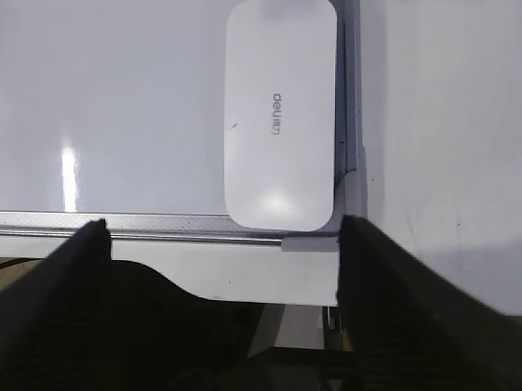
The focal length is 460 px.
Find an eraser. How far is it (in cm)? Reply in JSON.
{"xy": [282, 112], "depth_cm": 28.0}
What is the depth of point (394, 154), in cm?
30.0
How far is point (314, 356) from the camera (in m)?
0.31
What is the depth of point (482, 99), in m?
0.29
